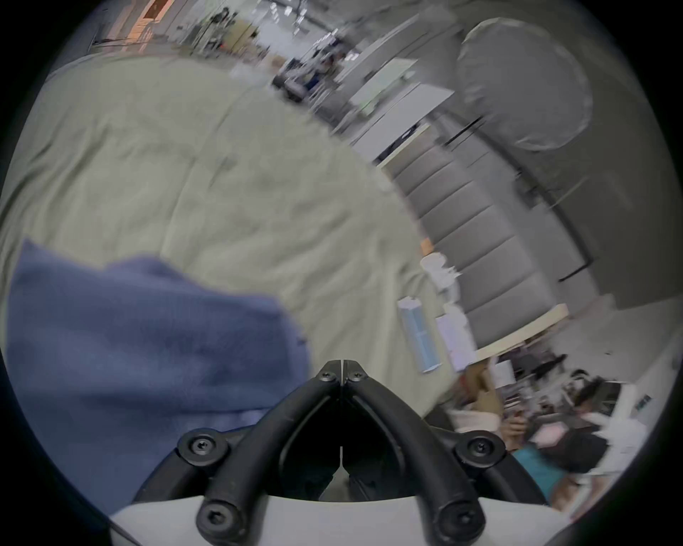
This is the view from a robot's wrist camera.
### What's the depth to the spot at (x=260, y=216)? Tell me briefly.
About 22.6 cm from the camera.

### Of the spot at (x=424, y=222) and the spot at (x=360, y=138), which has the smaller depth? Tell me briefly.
I'd say the spot at (x=424, y=222).

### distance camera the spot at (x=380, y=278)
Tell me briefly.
I'd say 35.6 cm.

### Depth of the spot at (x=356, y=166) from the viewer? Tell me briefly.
That's 70.3 cm.

